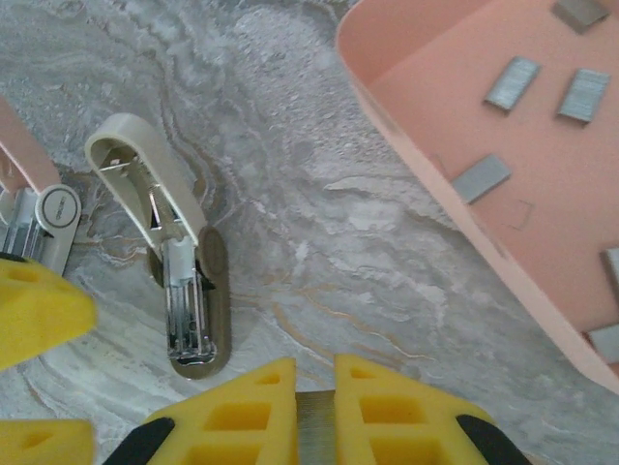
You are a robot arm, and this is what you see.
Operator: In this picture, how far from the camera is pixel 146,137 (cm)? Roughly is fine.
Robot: 13 cm
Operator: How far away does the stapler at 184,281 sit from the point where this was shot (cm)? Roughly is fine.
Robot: 16 cm
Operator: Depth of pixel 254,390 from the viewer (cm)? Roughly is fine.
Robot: 7 cm
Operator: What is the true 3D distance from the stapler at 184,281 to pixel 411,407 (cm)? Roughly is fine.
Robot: 12 cm
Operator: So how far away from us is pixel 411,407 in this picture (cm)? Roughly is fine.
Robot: 7 cm
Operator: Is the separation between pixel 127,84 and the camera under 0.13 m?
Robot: no
